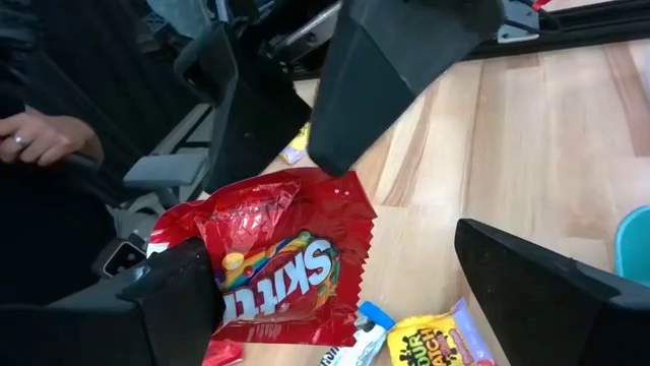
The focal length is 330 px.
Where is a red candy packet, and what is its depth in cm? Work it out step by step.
Position in the image: (282, 224)
Endpoints: (258, 342), (265, 175)
Apparent span = √((265 − 258)² + (342 − 175)²) = 167 px
Physical span ≈ 5.1 cm
Depth = focal length × physical span ÷ apparent span = 330 × 5.1 ÷ 167 = 10.1 cm
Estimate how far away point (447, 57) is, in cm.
10.3
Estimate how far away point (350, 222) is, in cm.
10.2
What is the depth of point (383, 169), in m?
0.41
